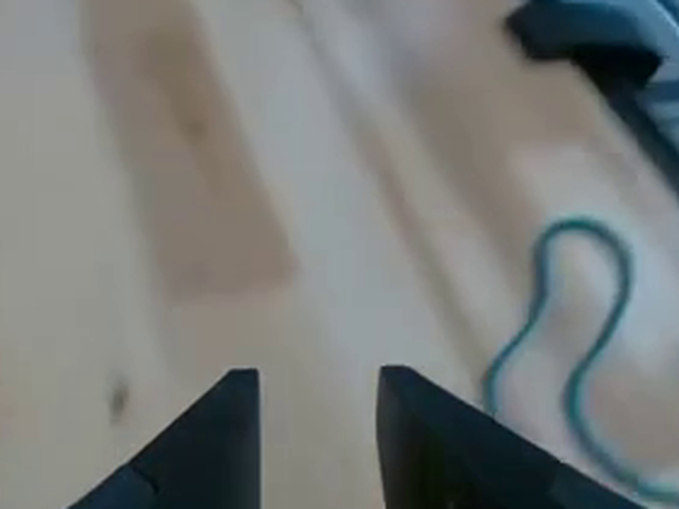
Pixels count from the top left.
Measured from the camera, the farther of the spot at pixel x=161, y=267 and the spot at pixel x=464, y=204 is the spot at pixel x=464, y=204.
Along the optical axis, the spot at pixel x=493, y=15 is offset behind the spot at pixel x=178, y=141 by 9 cm.
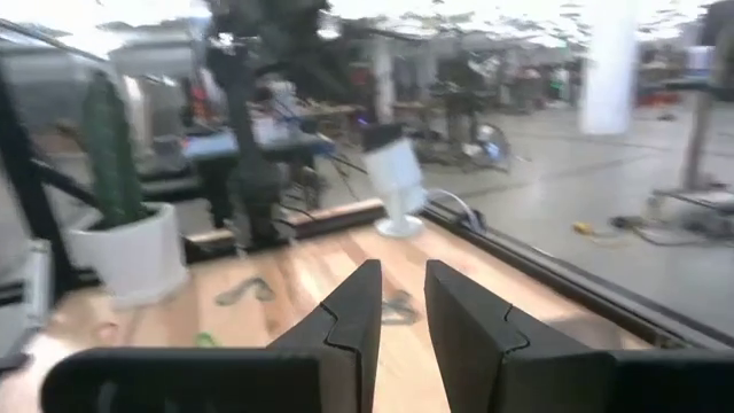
Measured from the camera, the farther of the spot at pixel x=580, y=225 and the spot at pixel x=476, y=345 is the spot at pixel x=580, y=225.
